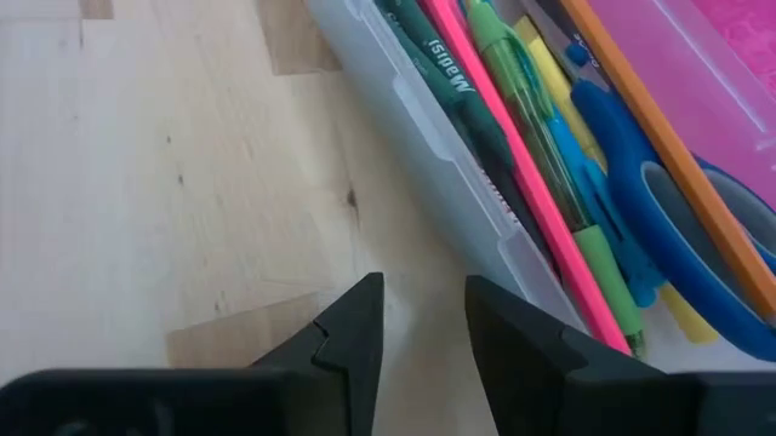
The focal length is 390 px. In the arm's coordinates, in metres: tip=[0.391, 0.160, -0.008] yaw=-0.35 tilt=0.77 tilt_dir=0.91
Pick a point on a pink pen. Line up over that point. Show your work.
Pink pen: pixel (540, 204)
Where the gripper would land: (416, 293)
Offset right in the image: about 0.024 m
Offset up in the image: about 0.019 m
Image right, in the arm's axes = (cos(yaw), sin(yaw)) = (cos(-0.35), sin(-0.35)) = (0.939, -0.343)
Image up, in the arm's axes = (-sin(yaw), cos(yaw)) = (0.343, 0.939)
Move = offset right * image right + offset up * image up = 0.024 * (0.939, -0.343) + 0.019 * (0.343, 0.939) = (0.029, 0.010) m
Goal = tip + move = (0.391, 0.160) + (0.029, 0.010) = (0.420, 0.170) m
Distance to move = sqrt(0.029^2 + 0.010^2) = 0.031 m
Lined up to begin with (within 0.02 m)? 0.031 >= 0.02, so no
